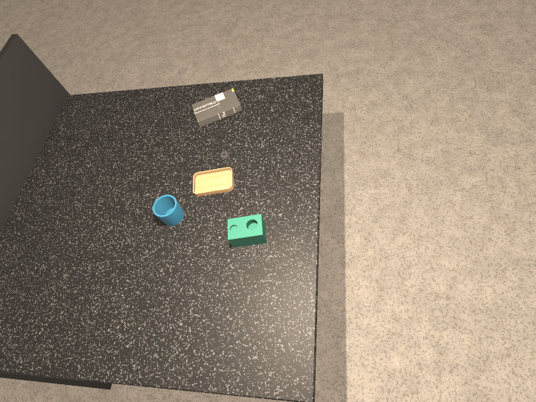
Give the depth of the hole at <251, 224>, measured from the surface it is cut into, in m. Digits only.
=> 0.018
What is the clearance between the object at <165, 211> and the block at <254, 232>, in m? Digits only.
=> 0.138
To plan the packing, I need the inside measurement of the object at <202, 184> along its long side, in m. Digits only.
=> 0.105
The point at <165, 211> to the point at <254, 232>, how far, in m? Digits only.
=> 0.274
